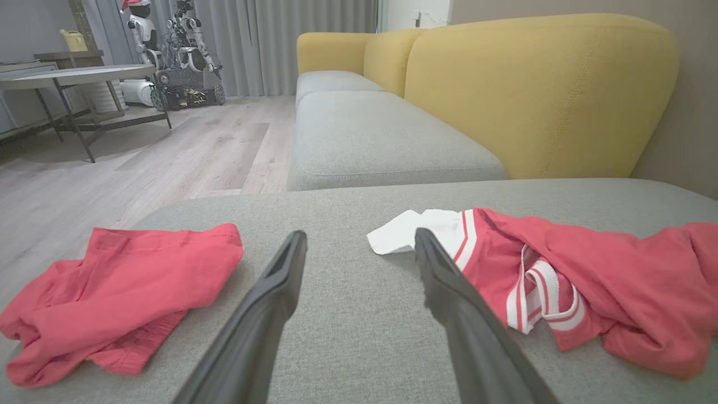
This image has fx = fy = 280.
How long would a straight line from the long sofa @ x=359, y=146 to the spot at pixel x=130, y=384 be?
Answer:
24.1 inches
More than 30 inches between the camera and the spot at pixel x=308, y=122? (Y/N)
Answer:
Y
What's the distance from my viewpoint to the long sofa @ x=359, y=146?
Answer:
27.6 inches
Taking the spot at pixel x=351, y=180 as the closer one, how much farther is the spot at pixel x=474, y=103?
Answer:
10.4 inches
How far from the camera would you say the spot at pixel x=561, y=292 is?
Answer:
9.0 inches
depth from camera for the spot at pixel x=648, y=377
Answer:
8.1 inches
Give me the range from the camera to the spot at pixel x=130, y=384.
Answer:
7.7 inches
Tell me how far into the scene the spot at pixel x=427, y=390 sits, measured from the camera.
Answer:
7.8 inches
